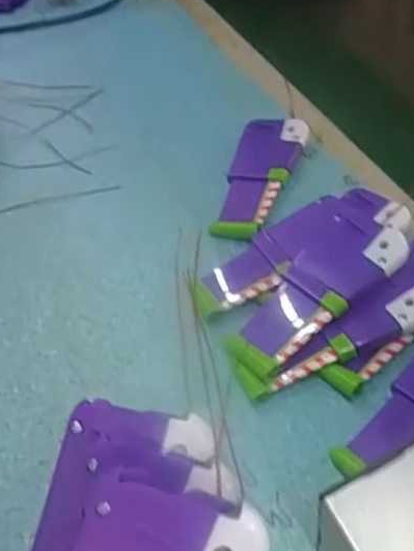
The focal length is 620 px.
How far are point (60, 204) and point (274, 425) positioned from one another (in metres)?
0.24

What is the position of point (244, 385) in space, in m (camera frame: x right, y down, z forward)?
(0.021, 0.062, 0.353)

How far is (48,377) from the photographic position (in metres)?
0.40

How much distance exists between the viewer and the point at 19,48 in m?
0.64

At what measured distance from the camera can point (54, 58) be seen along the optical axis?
0.60 meters

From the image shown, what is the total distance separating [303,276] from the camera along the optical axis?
375 mm

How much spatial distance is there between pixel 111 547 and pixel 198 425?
52 millimetres

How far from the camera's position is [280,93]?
22.37 inches

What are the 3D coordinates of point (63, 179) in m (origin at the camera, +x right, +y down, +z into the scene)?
(-0.110, -0.074, 0.491)

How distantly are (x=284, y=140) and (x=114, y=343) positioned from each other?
207 millimetres

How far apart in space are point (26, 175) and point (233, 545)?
38.5 cm

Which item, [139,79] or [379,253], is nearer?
[379,253]

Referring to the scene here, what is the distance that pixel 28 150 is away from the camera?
0.51 metres

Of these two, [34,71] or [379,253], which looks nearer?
[379,253]

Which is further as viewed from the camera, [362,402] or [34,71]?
[34,71]

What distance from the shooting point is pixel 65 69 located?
1.943 ft

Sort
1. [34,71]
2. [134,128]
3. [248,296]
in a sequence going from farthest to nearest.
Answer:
[34,71] → [134,128] → [248,296]

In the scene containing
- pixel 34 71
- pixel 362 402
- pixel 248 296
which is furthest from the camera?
pixel 34 71

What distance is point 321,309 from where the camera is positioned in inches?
14.10

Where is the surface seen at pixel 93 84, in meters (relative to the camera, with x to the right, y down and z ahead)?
(-0.103, -0.176, 0.576)

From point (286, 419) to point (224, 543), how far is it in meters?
0.17

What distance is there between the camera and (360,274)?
36.7cm

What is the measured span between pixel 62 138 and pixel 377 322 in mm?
307
